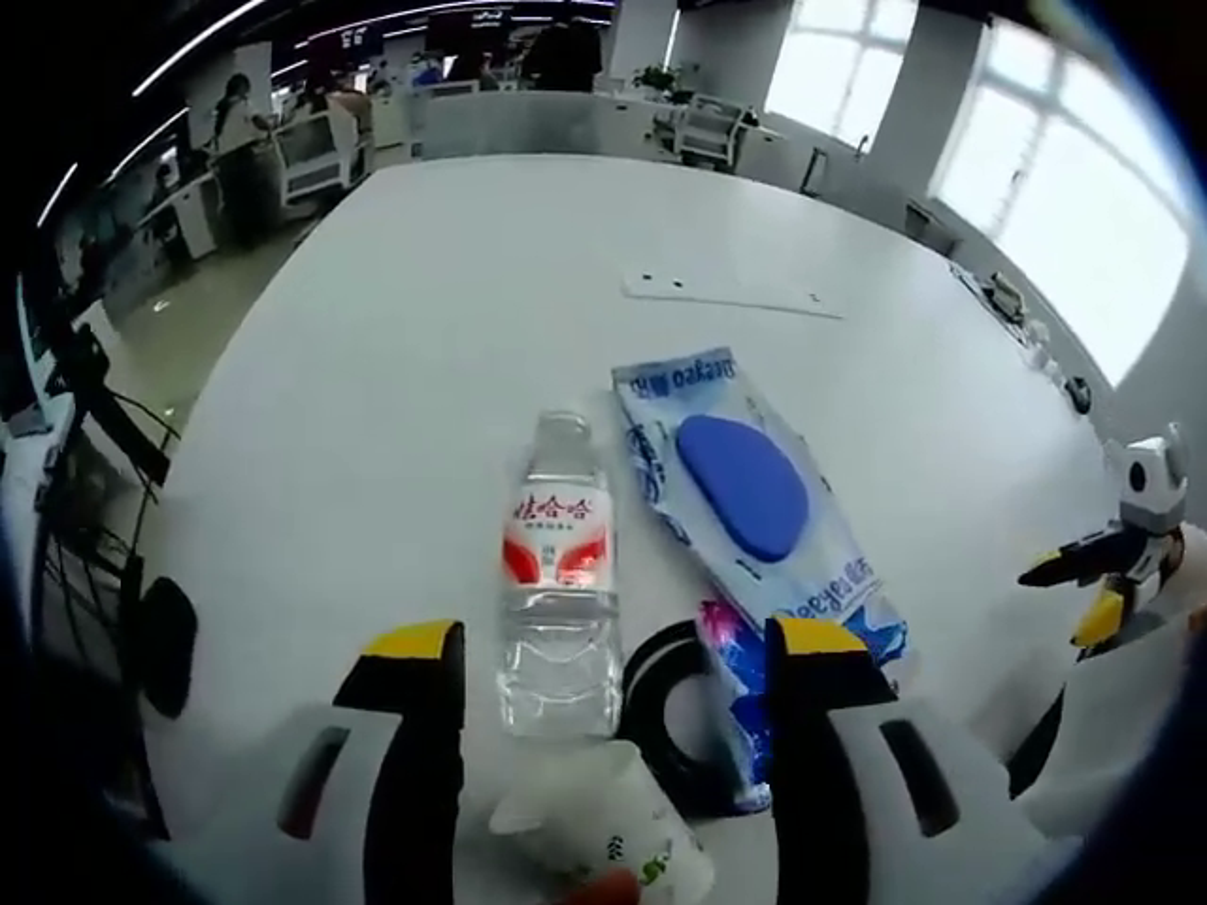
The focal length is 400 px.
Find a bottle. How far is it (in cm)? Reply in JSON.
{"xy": [559, 670], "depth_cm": 14.2}
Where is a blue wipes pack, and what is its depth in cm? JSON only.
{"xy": [730, 479], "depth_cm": 23.6}
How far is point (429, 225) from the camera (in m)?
0.425
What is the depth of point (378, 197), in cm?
49.2
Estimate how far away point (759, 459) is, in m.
0.252
